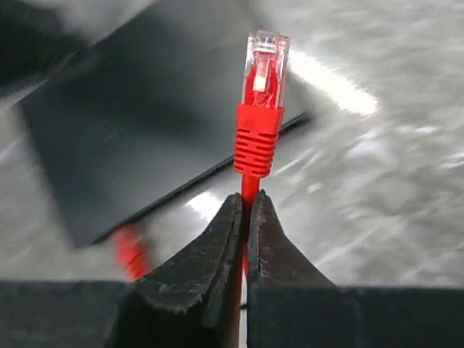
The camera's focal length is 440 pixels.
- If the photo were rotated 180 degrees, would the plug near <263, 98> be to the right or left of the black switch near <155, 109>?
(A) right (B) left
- B
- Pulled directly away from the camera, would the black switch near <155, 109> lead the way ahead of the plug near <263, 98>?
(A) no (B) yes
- B
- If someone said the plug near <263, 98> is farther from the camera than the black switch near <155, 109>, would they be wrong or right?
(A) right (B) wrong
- B
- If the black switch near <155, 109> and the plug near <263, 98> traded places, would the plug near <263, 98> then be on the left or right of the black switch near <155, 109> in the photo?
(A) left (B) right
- A
